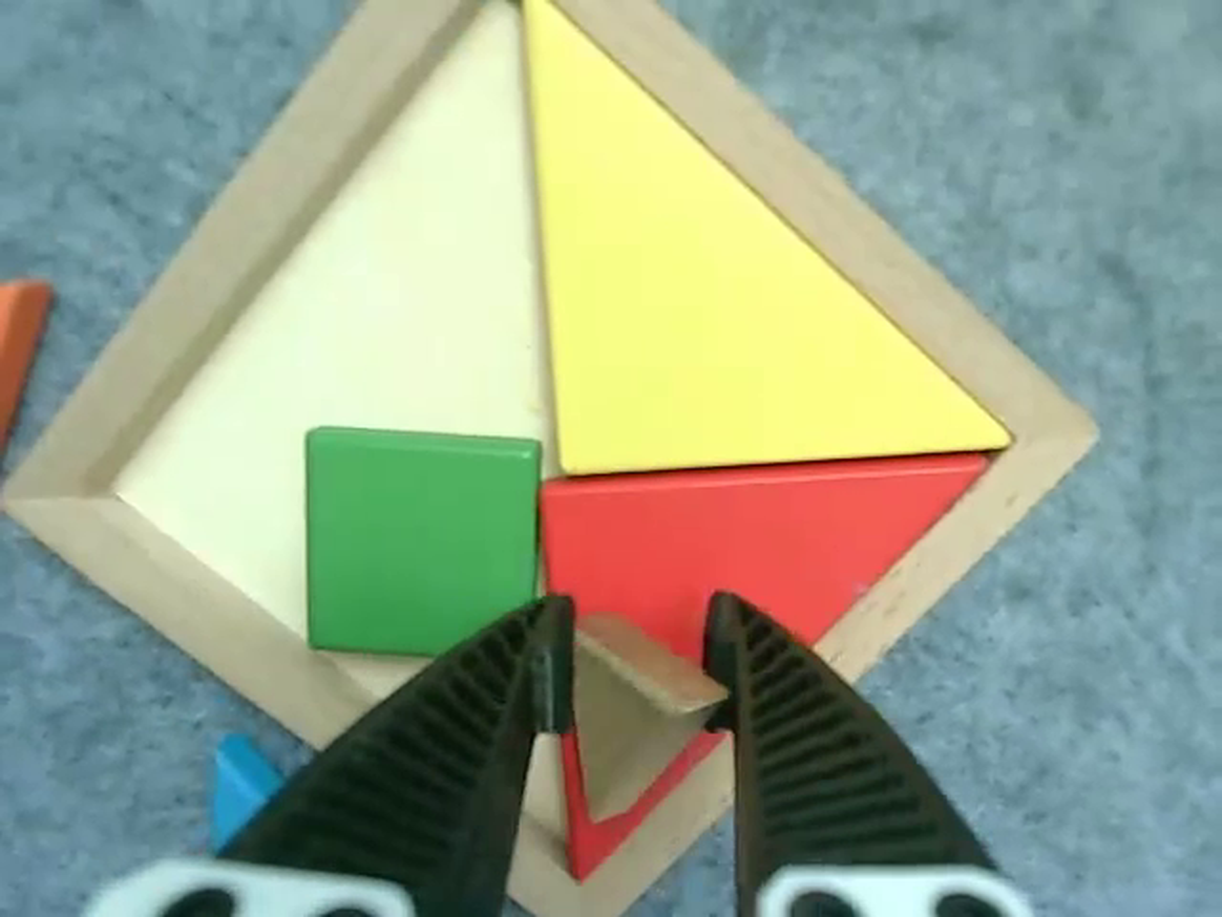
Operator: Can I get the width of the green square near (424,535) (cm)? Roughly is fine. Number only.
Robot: 4
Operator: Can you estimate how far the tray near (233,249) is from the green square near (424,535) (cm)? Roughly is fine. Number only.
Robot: 5
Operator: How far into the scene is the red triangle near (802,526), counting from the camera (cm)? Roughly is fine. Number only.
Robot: 13
